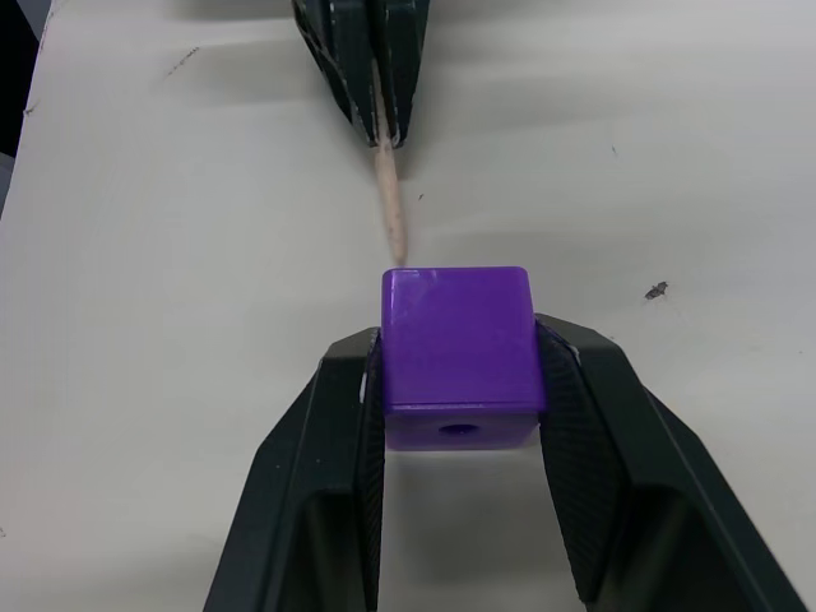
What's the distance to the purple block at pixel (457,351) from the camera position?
That's 8.5 centimeters.
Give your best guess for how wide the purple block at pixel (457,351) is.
Around 2.7 centimeters, I'd say.
